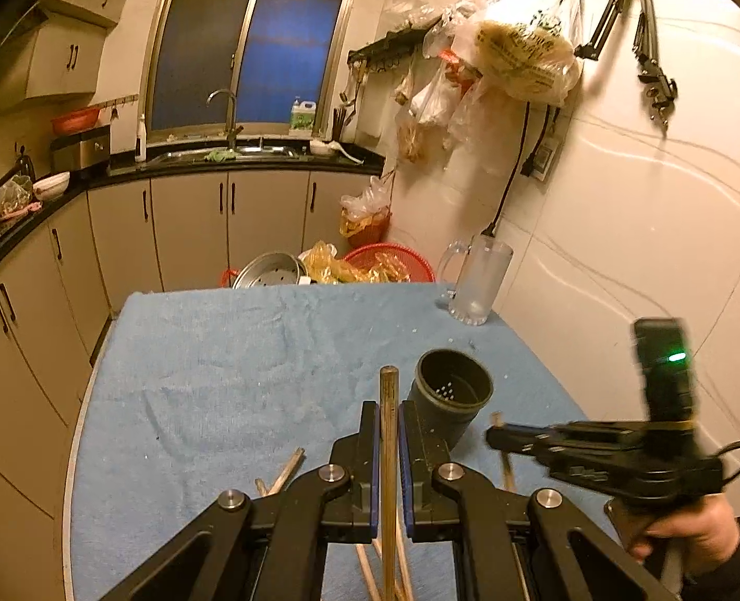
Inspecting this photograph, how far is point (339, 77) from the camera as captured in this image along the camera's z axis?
1.547 metres

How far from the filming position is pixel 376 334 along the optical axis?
1.621 feet

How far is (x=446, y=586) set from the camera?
0.642 feet

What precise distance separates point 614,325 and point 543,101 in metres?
0.474

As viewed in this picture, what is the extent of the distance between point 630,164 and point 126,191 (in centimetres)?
168.6

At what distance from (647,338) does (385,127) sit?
4.893ft

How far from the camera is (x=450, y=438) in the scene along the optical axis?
30.5cm

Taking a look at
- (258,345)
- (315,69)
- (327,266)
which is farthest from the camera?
(315,69)

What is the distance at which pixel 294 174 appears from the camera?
1.315 m

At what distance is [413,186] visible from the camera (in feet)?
3.845

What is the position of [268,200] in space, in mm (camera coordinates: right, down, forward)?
(-456, -454, 1344)

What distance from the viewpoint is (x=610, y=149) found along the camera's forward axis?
1.419ft

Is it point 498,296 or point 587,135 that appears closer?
point 587,135

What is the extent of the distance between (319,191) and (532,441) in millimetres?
1393

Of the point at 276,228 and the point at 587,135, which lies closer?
the point at 587,135

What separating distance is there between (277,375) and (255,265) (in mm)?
593

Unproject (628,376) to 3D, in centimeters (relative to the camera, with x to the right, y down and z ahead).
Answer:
(46.8, 12.6, 42.9)

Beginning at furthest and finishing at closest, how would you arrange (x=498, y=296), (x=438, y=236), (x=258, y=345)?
(x=438, y=236) > (x=498, y=296) > (x=258, y=345)

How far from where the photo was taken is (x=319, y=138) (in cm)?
174.8

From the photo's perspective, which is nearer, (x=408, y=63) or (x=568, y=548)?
(x=568, y=548)

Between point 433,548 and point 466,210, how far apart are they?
0.851 meters

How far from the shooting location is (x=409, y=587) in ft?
0.630

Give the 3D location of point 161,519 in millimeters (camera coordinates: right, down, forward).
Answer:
(-198, 196, 197)
